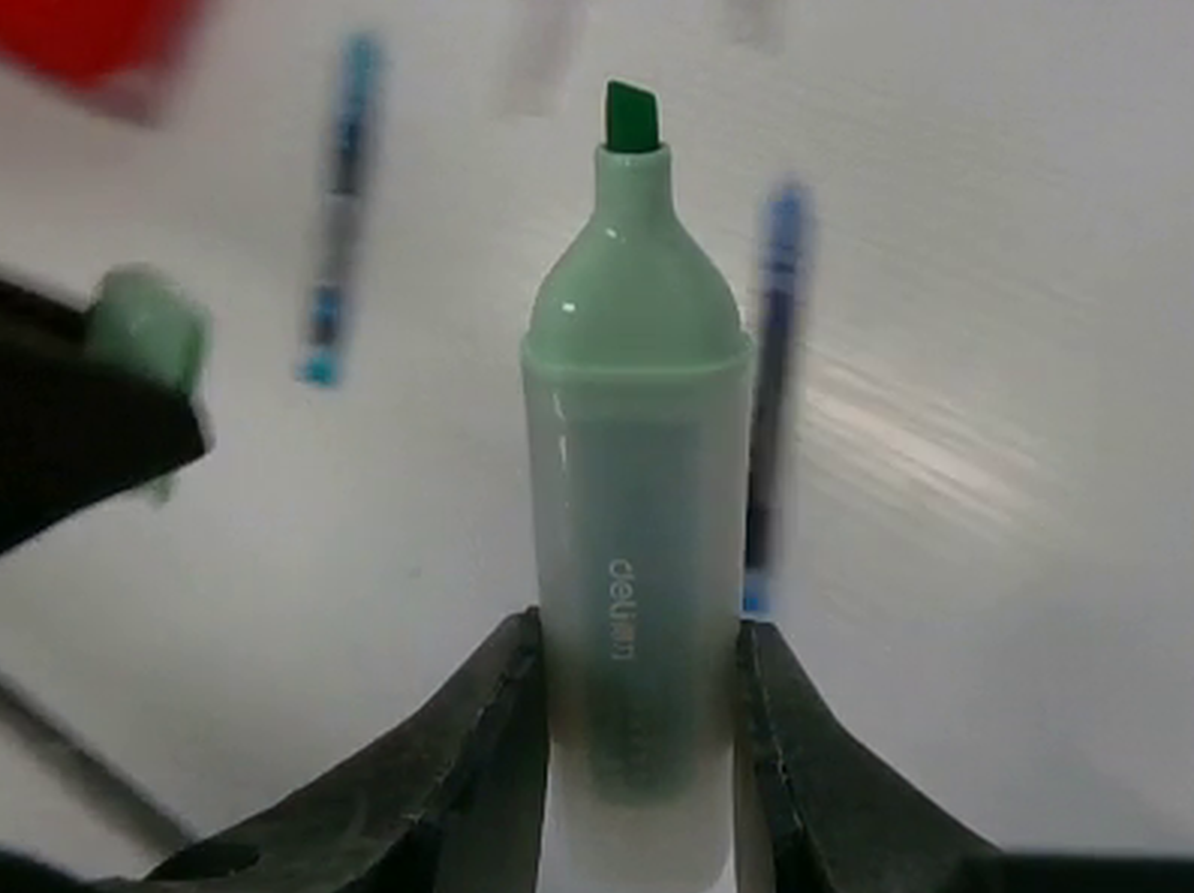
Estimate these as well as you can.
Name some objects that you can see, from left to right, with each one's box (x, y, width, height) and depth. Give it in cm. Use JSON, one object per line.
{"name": "blue pen", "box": [301, 33, 81, 355], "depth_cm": 38.1}
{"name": "blue pen", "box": [743, 180, 69, 439], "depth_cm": 31.9}

